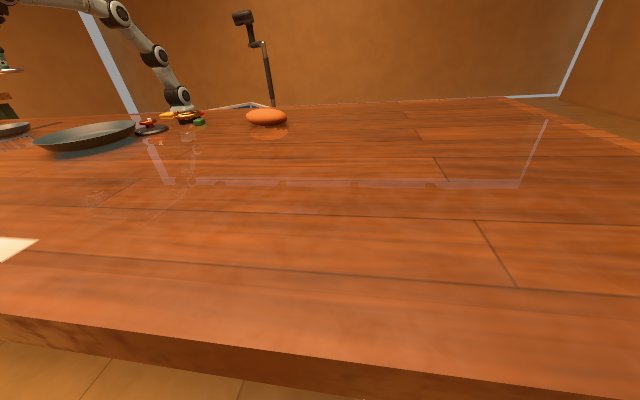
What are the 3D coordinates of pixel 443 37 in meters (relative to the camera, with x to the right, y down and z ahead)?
(2.314, -3.045, 4.318)

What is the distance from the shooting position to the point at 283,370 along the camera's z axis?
254mm

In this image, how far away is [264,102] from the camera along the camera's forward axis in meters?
5.469

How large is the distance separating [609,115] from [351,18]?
4.260 m

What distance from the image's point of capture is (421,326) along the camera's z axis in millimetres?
241

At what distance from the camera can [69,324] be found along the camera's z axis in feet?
0.905

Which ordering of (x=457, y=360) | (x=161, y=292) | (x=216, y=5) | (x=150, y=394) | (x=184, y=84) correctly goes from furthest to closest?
(x=184, y=84) > (x=216, y=5) > (x=150, y=394) > (x=161, y=292) > (x=457, y=360)

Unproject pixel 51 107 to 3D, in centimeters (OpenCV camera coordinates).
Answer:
(-480.8, -165.7, 412.7)

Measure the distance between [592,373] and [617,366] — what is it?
26 millimetres

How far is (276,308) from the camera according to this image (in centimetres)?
27.0

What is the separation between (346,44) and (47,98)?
5.529 meters

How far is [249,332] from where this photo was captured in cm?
24.8

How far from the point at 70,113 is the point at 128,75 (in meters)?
1.840

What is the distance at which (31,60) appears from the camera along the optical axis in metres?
3.864

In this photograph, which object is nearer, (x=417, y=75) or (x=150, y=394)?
(x=150, y=394)

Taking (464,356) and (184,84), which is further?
(184,84)

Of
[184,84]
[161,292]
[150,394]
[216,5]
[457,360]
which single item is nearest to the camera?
[457,360]

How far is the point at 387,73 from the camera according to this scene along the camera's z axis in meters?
4.768

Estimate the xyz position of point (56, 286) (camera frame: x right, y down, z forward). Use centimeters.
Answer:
(-36.8, 12.1, 32.2)

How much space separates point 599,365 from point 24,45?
677.5 cm

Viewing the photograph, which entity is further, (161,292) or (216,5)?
(216,5)

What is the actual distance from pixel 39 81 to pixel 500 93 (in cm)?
850.6

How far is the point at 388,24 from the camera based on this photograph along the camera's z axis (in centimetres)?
433.6
